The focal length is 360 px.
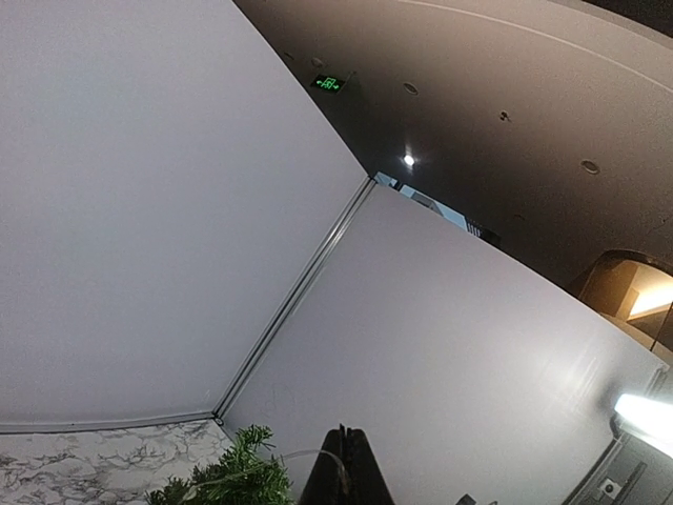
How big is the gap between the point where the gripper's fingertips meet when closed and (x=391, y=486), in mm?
975

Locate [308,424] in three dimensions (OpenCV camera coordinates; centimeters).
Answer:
(-10.5, 50.2, 99.9)

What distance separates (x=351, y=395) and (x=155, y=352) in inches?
21.81

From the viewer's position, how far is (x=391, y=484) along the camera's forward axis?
860 millimetres

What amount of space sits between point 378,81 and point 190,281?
7.546 feet

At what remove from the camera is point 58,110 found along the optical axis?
36.7 cm

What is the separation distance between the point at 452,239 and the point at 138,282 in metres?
0.813

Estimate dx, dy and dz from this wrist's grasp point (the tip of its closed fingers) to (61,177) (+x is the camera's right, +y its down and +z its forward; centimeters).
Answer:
(-43.8, -18.1, 32.8)

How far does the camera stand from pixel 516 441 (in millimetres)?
771

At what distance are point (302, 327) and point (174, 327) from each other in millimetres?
422

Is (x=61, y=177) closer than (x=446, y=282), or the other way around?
(x=61, y=177)

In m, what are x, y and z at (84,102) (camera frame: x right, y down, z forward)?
(-0.384, -0.233, 0.394)

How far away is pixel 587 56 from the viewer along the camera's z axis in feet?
3.807

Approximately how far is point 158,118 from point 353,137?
326.7 cm

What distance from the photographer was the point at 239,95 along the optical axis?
1.997 ft

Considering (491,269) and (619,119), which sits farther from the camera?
(619,119)

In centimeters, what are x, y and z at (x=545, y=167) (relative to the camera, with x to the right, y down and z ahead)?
(139.1, -63.0, 211.9)

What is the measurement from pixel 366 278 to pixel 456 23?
4.838 feet

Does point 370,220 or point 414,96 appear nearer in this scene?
point 370,220

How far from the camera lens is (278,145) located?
2.488ft

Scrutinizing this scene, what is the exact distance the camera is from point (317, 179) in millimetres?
930

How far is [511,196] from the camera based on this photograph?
2731mm

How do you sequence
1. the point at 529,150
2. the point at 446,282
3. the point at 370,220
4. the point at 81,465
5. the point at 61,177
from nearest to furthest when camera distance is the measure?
the point at 61,177
the point at 81,465
the point at 446,282
the point at 370,220
the point at 529,150

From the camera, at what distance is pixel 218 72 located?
0.546 meters

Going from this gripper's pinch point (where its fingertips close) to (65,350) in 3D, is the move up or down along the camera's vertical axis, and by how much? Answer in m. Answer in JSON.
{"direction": "down", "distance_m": 0.131}

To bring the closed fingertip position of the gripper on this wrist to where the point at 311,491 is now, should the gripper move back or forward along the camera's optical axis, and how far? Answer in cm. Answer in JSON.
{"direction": "back", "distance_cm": 3.1}

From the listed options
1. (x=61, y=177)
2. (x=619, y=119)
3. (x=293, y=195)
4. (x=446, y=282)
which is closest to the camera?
(x=61, y=177)
